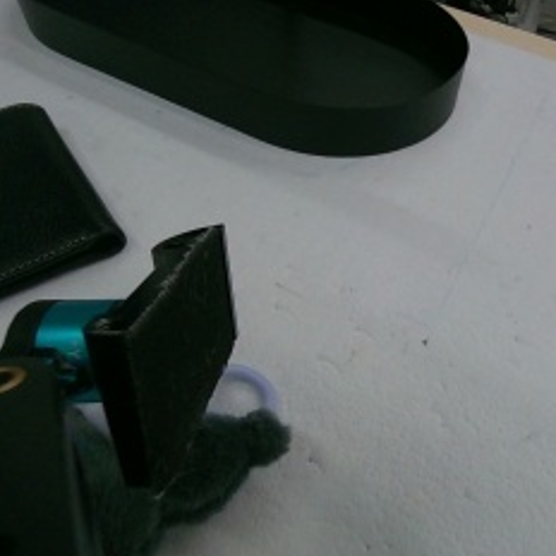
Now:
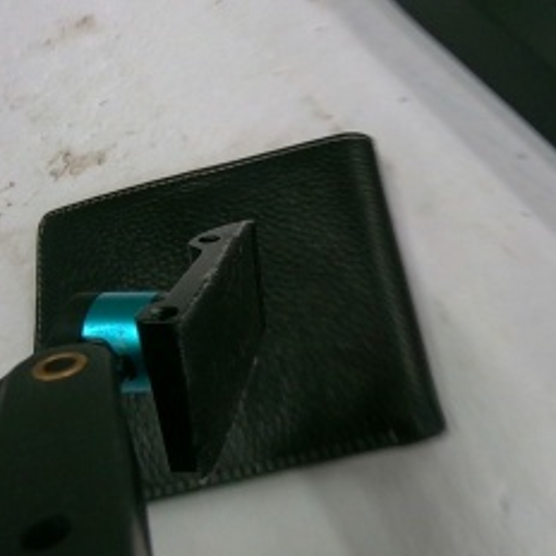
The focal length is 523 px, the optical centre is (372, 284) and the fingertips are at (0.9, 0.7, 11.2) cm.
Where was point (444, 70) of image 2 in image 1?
[96, 79]
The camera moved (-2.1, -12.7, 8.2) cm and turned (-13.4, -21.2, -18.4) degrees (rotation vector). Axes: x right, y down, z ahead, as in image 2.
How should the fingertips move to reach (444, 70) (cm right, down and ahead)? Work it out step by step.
Same point in image 1: (96, 79)
Lens distortion: small
Without the rotation = (96, 79) rotated by (13.4, 21.2, 18.4) degrees = (386, -102)
Disparity in y = -102 − 70 = -172 px
Pixels from centre = -102 − 284 = -386 px
Depth = (focal length × move down − pixels from centre × move ahead) / disparity = (523 × (-12.7) − (-386) × 8.2) / (-172) = (-6642.1 − (-3165.2)) / (-172) = -3476.9 / (-172) = 20.2 cm
Right of the camera = (x − centre x) × depth / focal length = (444 − 372) × 20.2 / 523 = 2.8 cm
Down from the camera = (y − centre y) × depth / focal length = (70 − 284) × 20.2 / 523 = -8.3 cm
From the fingertips = (right, down, depth) − fingertips = (2.8, -8.3, 20.2) − (0.9, 0.7, 11.2) = (1.9, -9.0, 9.0) cm
Would closing now pinch that exact spot? no
